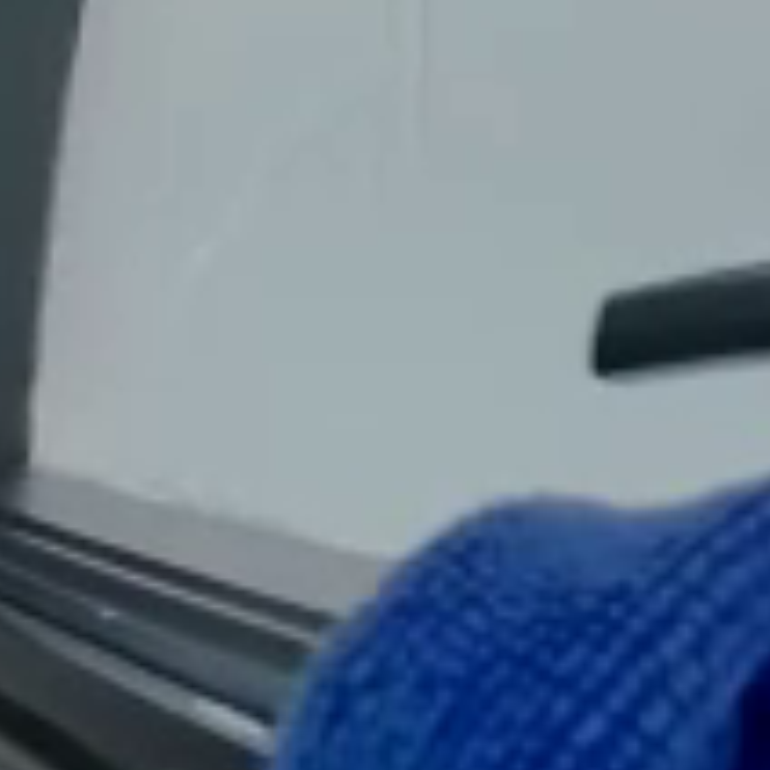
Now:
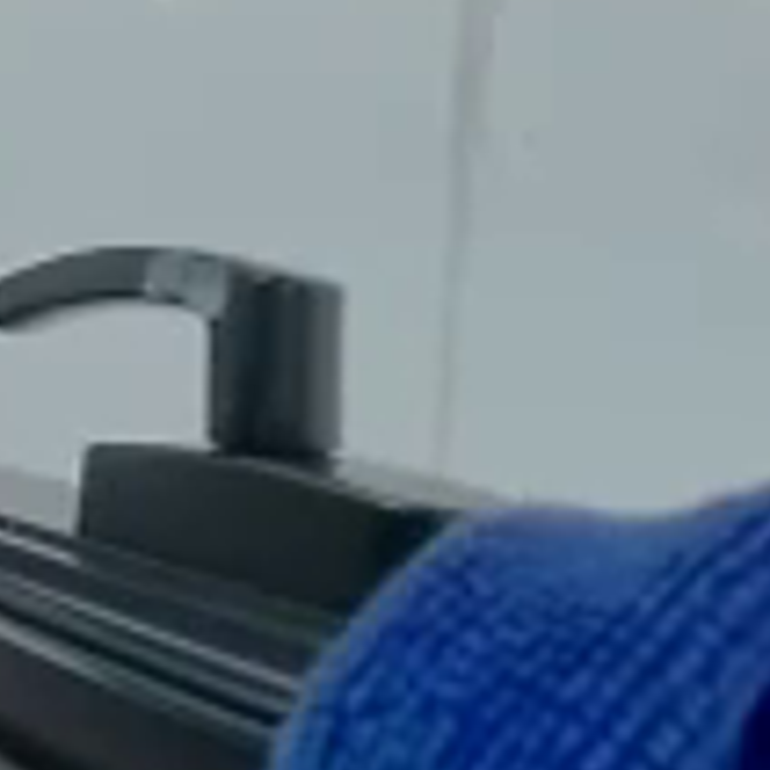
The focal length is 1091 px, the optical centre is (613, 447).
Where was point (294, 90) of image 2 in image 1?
out of view
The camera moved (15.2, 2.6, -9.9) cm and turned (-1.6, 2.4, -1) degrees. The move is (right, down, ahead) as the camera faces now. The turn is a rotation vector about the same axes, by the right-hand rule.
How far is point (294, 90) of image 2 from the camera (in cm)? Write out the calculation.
Same point in image 1: out of view, so can't triangulate
Depth ≈ 27.2 cm
